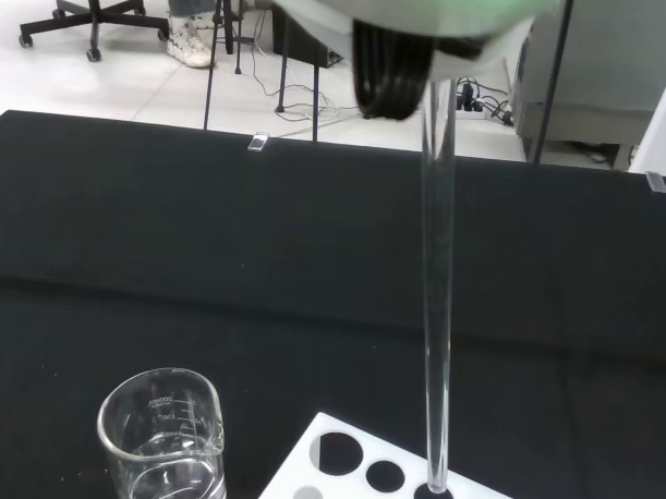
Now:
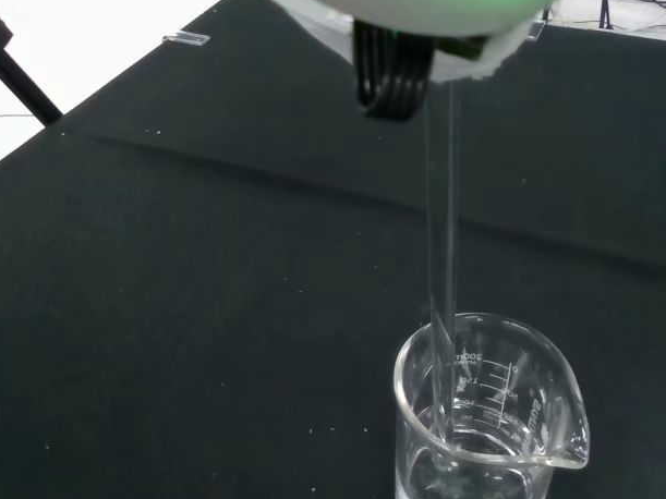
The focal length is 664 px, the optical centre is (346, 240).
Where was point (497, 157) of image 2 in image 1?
[223, 249]
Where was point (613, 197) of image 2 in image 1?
[305, 272]
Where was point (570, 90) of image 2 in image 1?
[282, 192]
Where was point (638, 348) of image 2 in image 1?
[310, 378]
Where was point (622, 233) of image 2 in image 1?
[309, 297]
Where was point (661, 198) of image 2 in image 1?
[338, 269]
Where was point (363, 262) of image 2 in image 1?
[111, 345]
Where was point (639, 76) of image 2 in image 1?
[333, 177]
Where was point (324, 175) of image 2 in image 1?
[80, 279]
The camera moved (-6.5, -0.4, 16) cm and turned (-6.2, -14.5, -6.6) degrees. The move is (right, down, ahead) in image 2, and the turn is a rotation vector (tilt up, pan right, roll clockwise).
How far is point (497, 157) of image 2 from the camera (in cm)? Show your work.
In image 1: (223, 249)
Lens distortion: small
With the camera's turn undone = (223, 249) rotated by (6.2, 14.5, 6.6) degrees = (396, 173)
Disparity in x = 396 - 497 = -101 px
Pixels from centre = 396 - 346 = 50 px
Depth = (focal length · move right - pixels from centre · move ahead) / disparity = (664 · (-6.5) - 50 · 16) / (-101) = (-4316 - 800) / (-101) = -5116 / (-101) = 50.7 cm
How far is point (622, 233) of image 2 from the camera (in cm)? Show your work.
In image 1: (309, 297)
Lens distortion: small
With the camera's turn undone = (309, 297) rotated by (6.2, 14.5, 6.6) degrees = (476, 230)
Disparity in x = 476 - 622 = -146 px
Pixels from centre = 476 - 346 = 130 px
Depth = (focal length · move right - pixels from centre · move ahead) / disparity = (664 · (-6.5) - 130 · 16) / (-146) = (-4316 - 2080) / (-146) = -6396 / (-146) = 43.8 cm
